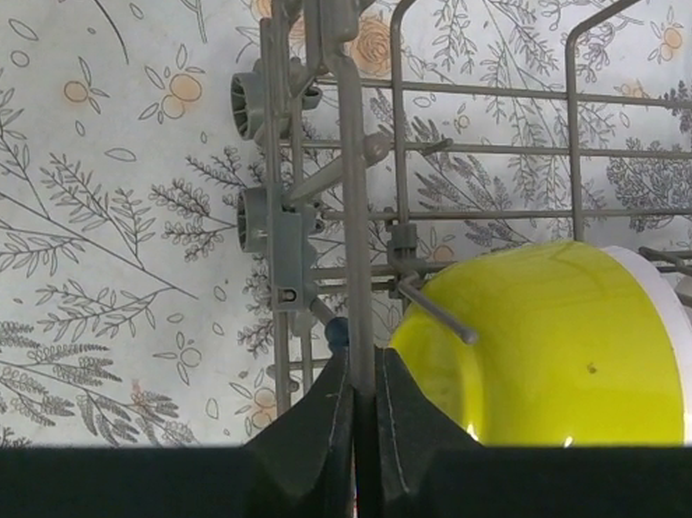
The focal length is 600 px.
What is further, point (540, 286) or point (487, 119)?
point (487, 119)

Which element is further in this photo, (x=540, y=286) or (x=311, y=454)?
(x=540, y=286)

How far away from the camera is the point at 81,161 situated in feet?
0.810

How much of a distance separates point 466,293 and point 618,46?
0.230 meters

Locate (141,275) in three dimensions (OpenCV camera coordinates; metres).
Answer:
(-0.084, 0.007, 0.252)

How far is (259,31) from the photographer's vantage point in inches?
9.86

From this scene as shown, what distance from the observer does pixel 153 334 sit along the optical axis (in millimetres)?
253

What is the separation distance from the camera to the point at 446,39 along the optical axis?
0.968 feet

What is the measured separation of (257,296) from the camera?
266mm

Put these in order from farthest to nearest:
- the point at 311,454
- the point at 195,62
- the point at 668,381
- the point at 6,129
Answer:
the point at 195,62, the point at 6,129, the point at 668,381, the point at 311,454

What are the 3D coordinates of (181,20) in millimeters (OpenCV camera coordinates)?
(-69, -100, 259)

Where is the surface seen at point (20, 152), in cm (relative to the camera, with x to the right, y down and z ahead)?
(-12.6, -4.1, 24.1)

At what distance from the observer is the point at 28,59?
0.243 meters

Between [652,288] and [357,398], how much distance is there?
3.94 inches

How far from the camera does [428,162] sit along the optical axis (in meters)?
0.291

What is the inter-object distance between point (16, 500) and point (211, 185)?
0.236 metres

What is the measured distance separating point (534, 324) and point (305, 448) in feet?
0.310

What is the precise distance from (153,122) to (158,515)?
0.244 m

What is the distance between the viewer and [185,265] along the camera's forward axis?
25.7 cm

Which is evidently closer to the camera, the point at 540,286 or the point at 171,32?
the point at 540,286

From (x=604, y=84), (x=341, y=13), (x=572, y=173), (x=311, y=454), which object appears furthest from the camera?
(x=604, y=84)

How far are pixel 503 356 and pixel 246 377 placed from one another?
0.138 metres

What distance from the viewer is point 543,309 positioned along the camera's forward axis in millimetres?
161
